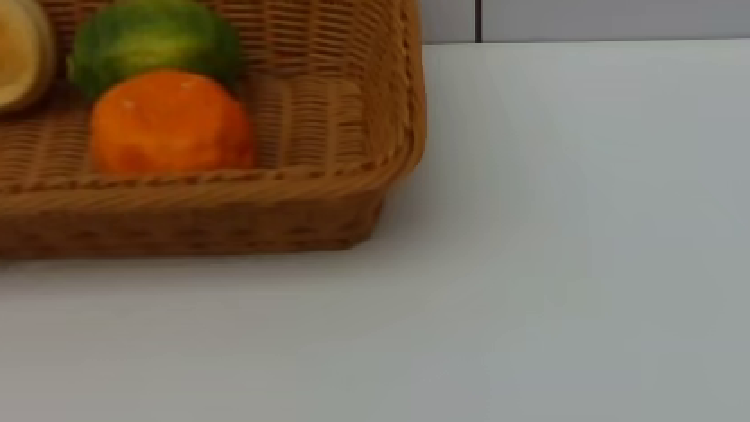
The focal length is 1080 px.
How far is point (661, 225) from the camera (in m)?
0.564
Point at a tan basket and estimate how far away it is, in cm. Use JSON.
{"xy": [223, 207], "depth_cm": 47.7}
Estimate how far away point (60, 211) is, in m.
0.468
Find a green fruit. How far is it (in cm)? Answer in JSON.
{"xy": [155, 40], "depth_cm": 54.4}
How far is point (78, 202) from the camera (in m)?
0.466
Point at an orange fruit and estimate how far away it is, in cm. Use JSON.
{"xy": [169, 124], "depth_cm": 50.1}
